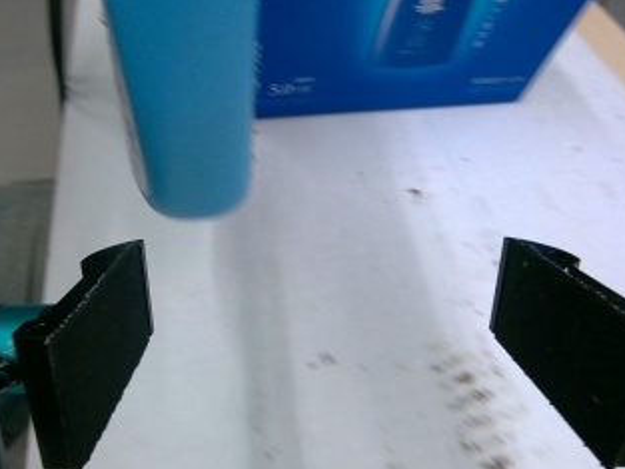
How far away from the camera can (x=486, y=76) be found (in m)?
0.364

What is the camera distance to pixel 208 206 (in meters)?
0.162

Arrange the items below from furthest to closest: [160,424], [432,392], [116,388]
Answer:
[432,392] > [160,424] > [116,388]

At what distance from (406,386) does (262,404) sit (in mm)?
82

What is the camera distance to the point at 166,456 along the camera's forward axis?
21.4 centimetres

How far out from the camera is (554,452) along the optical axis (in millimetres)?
243

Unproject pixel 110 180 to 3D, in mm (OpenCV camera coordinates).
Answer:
(-145, -39, 300)

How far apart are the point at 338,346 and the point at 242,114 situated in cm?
16.3

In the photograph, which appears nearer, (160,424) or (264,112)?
(160,424)

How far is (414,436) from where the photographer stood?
9.32 inches

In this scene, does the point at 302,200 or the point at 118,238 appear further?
the point at 302,200

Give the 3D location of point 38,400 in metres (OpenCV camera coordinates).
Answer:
(-0.040, 0.025, 0.060)

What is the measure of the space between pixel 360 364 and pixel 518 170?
20.8 cm

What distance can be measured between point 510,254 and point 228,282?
20.0 centimetres

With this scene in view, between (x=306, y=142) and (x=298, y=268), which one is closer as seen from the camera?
(x=298, y=268)

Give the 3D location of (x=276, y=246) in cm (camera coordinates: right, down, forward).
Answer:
(-2.5, 0.8, 28.9)

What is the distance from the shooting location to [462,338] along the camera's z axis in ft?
0.890

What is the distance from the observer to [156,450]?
8.47 inches

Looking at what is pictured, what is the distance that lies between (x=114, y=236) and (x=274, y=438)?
0.161 metres

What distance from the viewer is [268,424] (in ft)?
0.753

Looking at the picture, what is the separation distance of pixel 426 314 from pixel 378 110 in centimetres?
18.1

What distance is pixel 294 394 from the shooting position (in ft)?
0.786

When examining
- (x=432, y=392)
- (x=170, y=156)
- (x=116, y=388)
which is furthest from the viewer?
(x=432, y=392)
